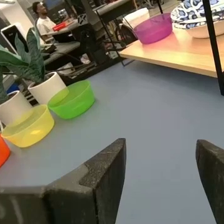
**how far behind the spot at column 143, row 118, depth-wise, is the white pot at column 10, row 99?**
0.249 m

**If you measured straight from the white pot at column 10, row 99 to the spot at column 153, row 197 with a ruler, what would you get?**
0.525 m

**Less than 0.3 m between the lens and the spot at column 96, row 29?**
No

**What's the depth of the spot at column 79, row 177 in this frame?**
0.068 m

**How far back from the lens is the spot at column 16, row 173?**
0.418 m

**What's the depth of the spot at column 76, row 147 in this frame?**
0.393 m

